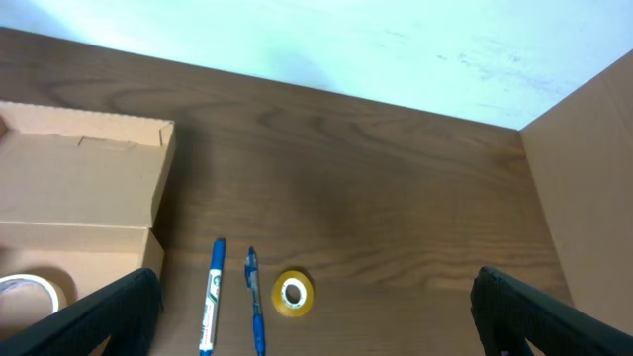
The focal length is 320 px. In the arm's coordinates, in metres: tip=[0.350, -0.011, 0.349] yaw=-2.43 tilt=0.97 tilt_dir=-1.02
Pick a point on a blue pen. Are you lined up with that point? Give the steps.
Blue pen: at (212, 293)
Spot straight below the gripper: (249, 343)
Gap right in the image ≈ -0.052 m
Gap up in the image ≈ 0.056 m
Image right, in the arm's axes = (cos(yaw), sin(yaw)) = (cos(-2.43), sin(-2.43)) = (-0.757, -0.653)
Image up, in the arm's axes = (-sin(yaw), cos(yaw)) = (0.653, -0.757)
Move = gap right × image right + gap up × image up = -0.052 × (-0.757, -0.653) + 0.056 × (0.653, -0.757) = (0.076, -0.008) m
Goal = tip + move = (0.350, -0.011) + (0.076, -0.008) = (0.426, -0.019) m
Distance to move = √(0.076² + (-0.008)²) = 0.076 m
Lined up (within 0.02 m)? 0.076 ≥ 0.02, so no
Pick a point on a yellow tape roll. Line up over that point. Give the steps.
Yellow tape roll: at (291, 308)
Spot straight below the gripper: (249, 343)
Gap right in the image ≈ 0.049 m
Gap up in the image ≈ 0.043 m
Image right, in the arm's axes = (cos(yaw), sin(yaw)) = (cos(-2.43), sin(-2.43)) = (-0.757, -0.653)
Image up, in the arm's axes = (-sin(yaw), cos(yaw)) = (0.653, -0.757)
Move = gap right × image right + gap up × image up = 0.049 × (-0.757, -0.653) + 0.043 × (0.653, -0.757) = (-0.009, -0.065) m
Goal = tip + move = (0.350, -0.011) + (-0.009, -0.065) = (0.341, -0.076) m
Distance to move = √((-0.009)² + (-0.065)²) = 0.066 m
Lined up before moving (within 0.02 m)? 0.066 ≥ 0.02, so no
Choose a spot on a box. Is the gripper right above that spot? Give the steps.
Box: at (86, 159)
Spot straight below the gripper: (249, 343)
Gap right in the image ≈ -0.217 m
Gap up in the image ≈ 0.190 m
Image right, in the arm's axes = (cos(yaw), sin(yaw)) = (cos(-2.43), sin(-2.43)) = (-0.757, -0.653)
Image up, in the arm's axes = (-sin(yaw), cos(yaw)) = (0.653, -0.757)
Move = gap right × image right + gap up × image up = -0.217 × (-0.757, -0.653) + 0.190 × (0.653, -0.757) = (0.288, -0.002) m
Goal = tip + move = (0.350, -0.011) + (0.288, -0.002) = (0.638, -0.013) m
Distance to move = √(0.288² + (-0.002)²) = 0.288 m
Lined up (within 0.02 m)? 0.288 ≥ 0.02, so no
